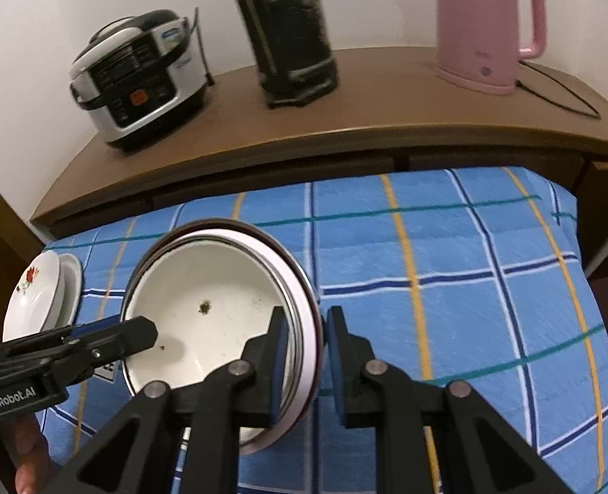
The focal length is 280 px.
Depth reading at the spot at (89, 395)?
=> Roughly 7 inches.
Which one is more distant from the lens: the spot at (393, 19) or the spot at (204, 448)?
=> That's the spot at (393, 19).
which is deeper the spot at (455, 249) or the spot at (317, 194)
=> That would be the spot at (317, 194).
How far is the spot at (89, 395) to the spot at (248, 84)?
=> Estimated: 21 inches.
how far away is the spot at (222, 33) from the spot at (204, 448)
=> Straight line: 27 inches.
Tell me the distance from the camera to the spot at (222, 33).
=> Its depth is about 18 inches.
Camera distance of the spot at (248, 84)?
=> It's about 17 inches away.
